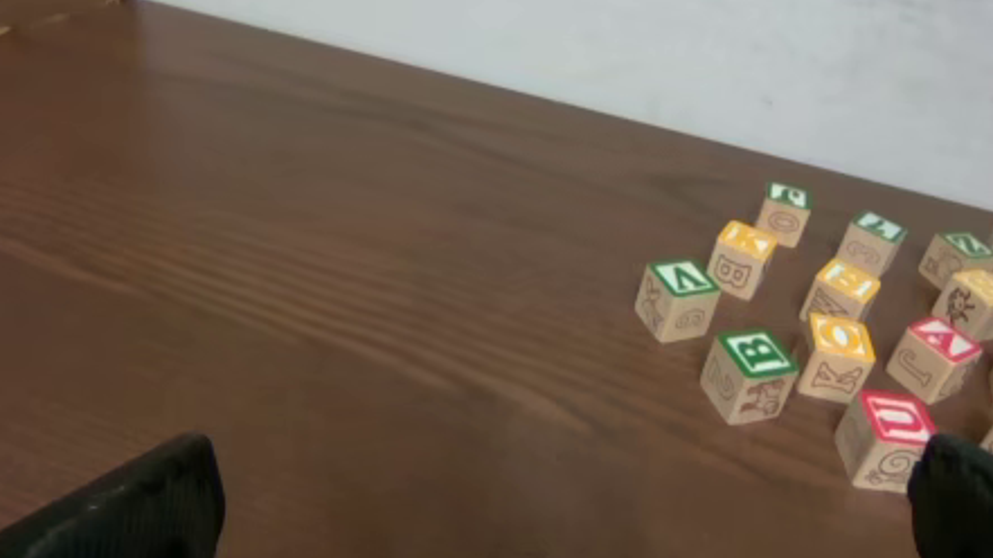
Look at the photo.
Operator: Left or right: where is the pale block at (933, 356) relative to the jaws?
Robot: Right.
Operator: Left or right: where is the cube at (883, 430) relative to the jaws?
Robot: Right.
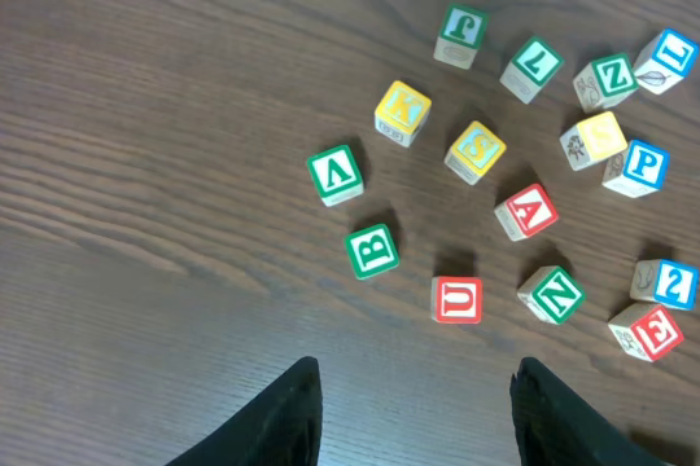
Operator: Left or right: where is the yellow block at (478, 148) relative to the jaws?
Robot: Right.
